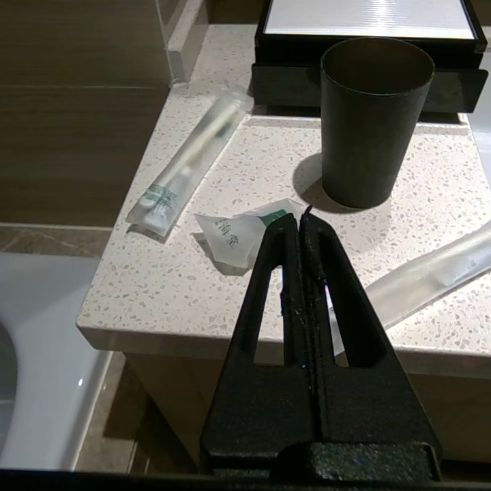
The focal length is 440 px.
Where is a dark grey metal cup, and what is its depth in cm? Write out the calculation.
Position in the image: (378, 70)
Edge pixels: (377, 37), (377, 204)
Apparent size = 204 - 37 = 167 px
Real size: about 12.4 cm
Distance from the camera = focal length * real size / apparent size = 440 * 12.4 / 167 = 32.7 cm
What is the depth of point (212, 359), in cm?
34.8
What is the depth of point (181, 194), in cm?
37.1
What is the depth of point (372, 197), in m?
0.355
